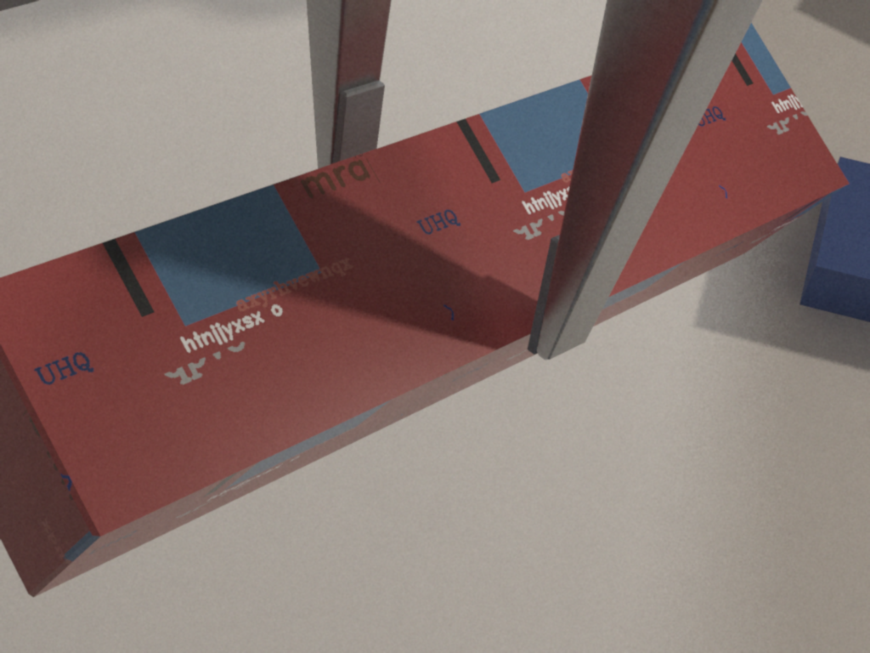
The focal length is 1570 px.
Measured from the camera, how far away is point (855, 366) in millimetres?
573

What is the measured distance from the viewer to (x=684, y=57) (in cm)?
24.3

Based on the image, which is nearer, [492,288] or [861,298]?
[492,288]

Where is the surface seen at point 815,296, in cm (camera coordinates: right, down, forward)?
(13.9, -1.1, 57.5)

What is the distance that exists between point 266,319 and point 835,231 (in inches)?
13.43

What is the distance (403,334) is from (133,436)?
0.056 m

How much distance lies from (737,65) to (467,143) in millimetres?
82

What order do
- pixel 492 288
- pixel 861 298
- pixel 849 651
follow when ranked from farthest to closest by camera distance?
pixel 861 298
pixel 849 651
pixel 492 288

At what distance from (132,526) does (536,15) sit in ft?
1.422

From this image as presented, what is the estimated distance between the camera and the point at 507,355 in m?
0.313

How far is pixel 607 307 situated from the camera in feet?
1.081

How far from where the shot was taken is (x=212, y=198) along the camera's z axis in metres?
0.608

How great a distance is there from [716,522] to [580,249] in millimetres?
292

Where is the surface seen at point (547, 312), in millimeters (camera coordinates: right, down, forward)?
(21, -3, 290)

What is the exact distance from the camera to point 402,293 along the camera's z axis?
28.6 cm

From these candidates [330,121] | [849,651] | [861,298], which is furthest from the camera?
[861,298]

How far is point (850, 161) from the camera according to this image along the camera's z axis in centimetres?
57.5

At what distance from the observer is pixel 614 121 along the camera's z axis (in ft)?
0.850

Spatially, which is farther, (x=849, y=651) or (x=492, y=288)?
(x=849, y=651)

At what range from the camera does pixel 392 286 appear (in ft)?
0.936

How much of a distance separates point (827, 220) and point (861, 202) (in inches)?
0.59

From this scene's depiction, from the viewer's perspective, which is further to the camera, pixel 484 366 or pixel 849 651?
pixel 849 651

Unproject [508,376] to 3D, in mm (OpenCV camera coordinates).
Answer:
(27, 18, 574)
